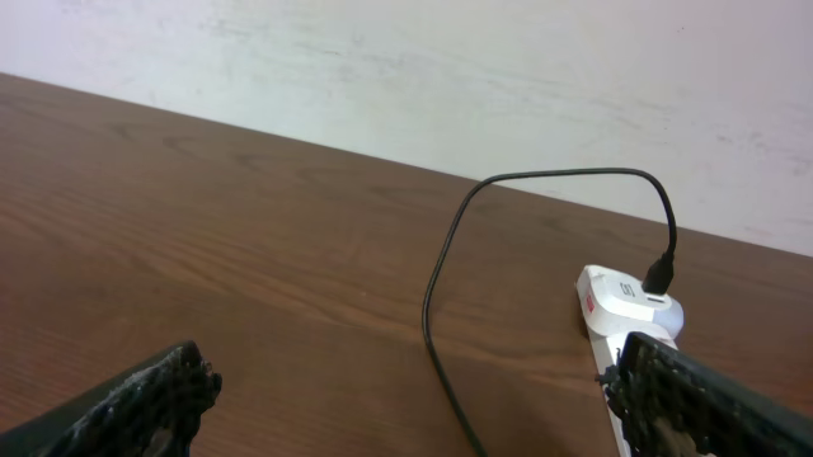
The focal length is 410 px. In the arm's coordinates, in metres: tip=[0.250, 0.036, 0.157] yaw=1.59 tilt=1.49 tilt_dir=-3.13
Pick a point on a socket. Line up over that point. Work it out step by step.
Socket: pixel (621, 301)
Spot straight below the gripper: below the image
Offset right in the image: about 0.185 m
Offset up in the image: about 0.188 m
Image right, in the arm's axes = (cos(yaw), sin(yaw)) = (cos(1.59), sin(1.59)) = (-0.019, 1.000)
Image up, in the arm's axes = (-sin(yaw), cos(yaw)) = (-1.000, -0.019)
Move = offset right * image right + offset up * image up = 0.185 * (-0.019, 1.000) + 0.188 * (-1.000, -0.019) = (-0.192, 0.181) m
New position = tip + move = (0.250, 0.036) + (-0.192, 0.181) = (0.058, 0.217) m
Distance to move = sqrt((-0.192)^2 + 0.181^2) = 0.264 m
Lined up to begin with (within 0.02 m)? 0.264 >= 0.02, so no
